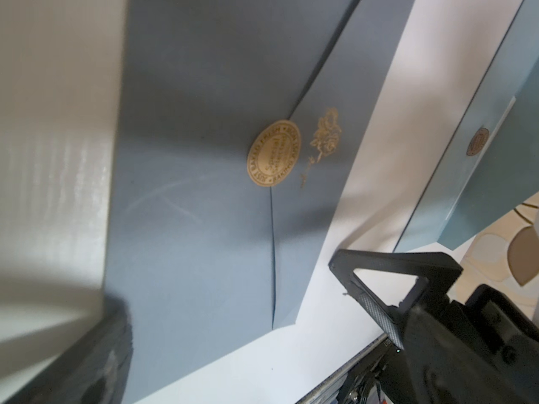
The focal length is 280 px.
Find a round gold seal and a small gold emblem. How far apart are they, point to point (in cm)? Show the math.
Round gold seal: pixel (277, 144), depth ≈ 11.1 cm
Small gold emblem: pixel (328, 132), depth ≈ 12.7 cm
Offset in the image plane ≈ 2.4 cm
Depth offset = 12.7 - 11.1 = 1.6 cm
Total distance = sqrt(offset in the image plane^2 + depth offset^2) = sqrt(2.4^2 + 1.6^2) = 2.9 cm
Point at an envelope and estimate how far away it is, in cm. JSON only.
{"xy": [271, 1], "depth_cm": 8.4}
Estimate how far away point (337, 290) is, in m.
0.215
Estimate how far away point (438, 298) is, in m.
0.200
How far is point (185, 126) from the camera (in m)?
0.085
